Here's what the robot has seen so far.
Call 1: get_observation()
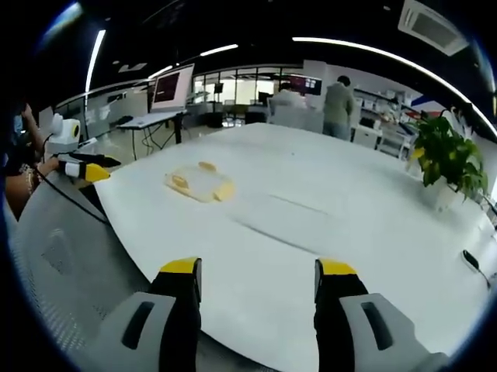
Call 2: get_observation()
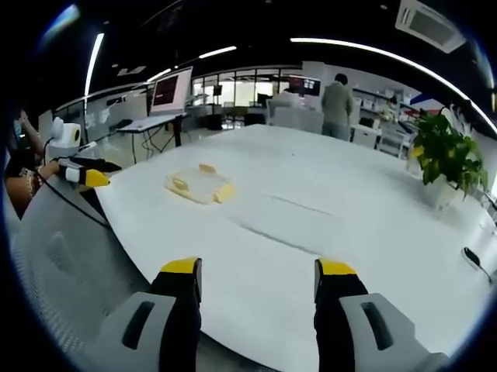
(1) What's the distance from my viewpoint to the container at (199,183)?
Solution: 39.3 centimetres
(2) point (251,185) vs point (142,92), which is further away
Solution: point (142,92)
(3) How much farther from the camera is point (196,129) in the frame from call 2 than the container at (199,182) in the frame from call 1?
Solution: 448.8 centimetres
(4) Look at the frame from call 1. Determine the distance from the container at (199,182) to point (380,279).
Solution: 43.0 centimetres
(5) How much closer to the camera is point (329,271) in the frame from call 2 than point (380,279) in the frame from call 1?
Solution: 8.4 centimetres
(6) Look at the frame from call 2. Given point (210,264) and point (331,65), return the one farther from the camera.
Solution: point (331,65)
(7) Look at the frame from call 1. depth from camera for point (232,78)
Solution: 471.1 centimetres
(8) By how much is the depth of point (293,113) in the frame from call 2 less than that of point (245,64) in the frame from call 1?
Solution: 298.4 centimetres
